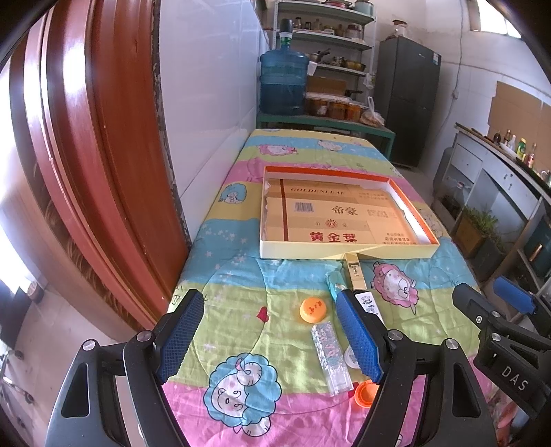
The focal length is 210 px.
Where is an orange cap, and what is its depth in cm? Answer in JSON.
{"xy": [312, 309], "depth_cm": 22.4}
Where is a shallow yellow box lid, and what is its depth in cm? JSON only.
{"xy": [310, 251], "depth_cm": 27.8}
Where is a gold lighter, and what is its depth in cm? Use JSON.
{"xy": [354, 273], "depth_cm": 25.5}
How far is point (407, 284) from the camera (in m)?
0.257
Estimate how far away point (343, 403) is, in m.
0.152
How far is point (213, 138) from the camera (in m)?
0.359
